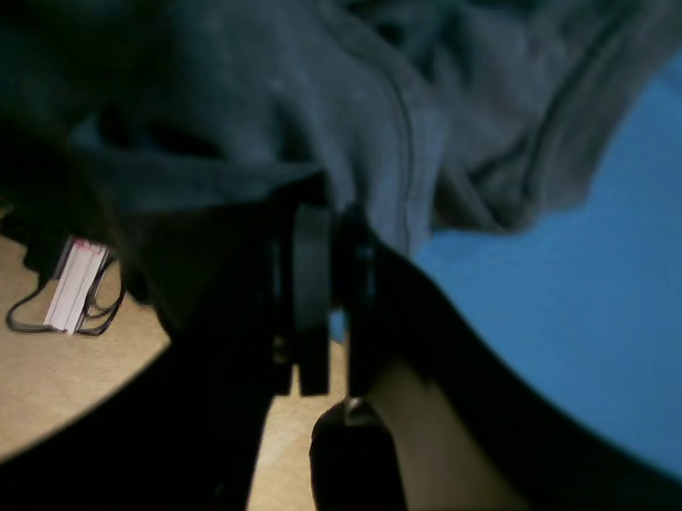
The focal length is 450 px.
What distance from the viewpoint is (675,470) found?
24.6 cm

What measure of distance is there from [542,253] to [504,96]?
0.07 m

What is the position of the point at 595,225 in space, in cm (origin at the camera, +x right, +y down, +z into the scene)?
(11.3, -1.3, 20.3)

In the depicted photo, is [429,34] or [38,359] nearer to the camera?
[429,34]

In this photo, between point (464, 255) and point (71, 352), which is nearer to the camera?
point (464, 255)

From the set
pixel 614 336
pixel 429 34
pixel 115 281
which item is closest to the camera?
pixel 429 34

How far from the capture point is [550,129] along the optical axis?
0.609 feet

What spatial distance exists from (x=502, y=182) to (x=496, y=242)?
0.03m

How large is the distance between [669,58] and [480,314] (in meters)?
0.13

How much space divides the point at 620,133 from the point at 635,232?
4.6cm

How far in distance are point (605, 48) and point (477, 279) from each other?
0.346 ft

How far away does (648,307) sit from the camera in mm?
216

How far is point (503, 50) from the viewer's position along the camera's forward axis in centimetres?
17.5

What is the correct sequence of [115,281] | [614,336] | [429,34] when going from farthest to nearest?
[115,281] → [614,336] → [429,34]

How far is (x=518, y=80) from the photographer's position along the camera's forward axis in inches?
7.04

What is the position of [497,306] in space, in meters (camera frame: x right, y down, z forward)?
(0.072, 0.024, 0.208)

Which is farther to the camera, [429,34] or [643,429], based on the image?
[643,429]

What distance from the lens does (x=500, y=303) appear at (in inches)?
8.19

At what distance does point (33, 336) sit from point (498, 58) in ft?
3.50

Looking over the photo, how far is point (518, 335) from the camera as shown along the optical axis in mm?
213

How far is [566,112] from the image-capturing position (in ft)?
0.61

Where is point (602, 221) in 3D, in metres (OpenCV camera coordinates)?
(0.116, -0.015, 0.203)

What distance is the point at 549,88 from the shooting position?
18.2cm
